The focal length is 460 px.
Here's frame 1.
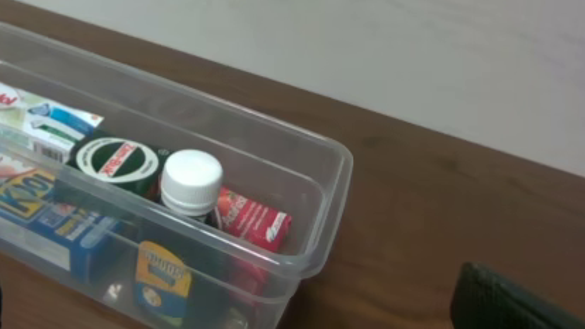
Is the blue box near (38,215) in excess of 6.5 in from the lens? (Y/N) Y
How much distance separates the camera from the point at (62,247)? 10.3 in
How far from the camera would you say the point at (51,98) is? 13.6 in
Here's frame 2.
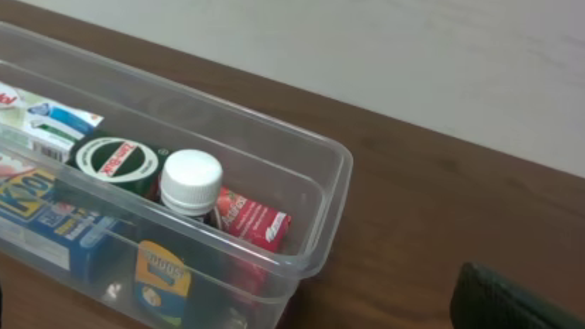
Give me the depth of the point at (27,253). 11.0 in
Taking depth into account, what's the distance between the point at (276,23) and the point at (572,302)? 16.2 in
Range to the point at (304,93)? 23.9 in
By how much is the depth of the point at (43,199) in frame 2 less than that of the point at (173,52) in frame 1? 14.1 in
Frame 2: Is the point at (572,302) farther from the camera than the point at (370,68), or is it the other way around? the point at (370,68)
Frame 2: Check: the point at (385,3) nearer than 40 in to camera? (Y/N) Y
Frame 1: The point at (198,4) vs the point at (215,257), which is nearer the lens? the point at (215,257)
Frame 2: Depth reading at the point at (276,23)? 22.7 in
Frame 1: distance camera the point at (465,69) 22.3 in
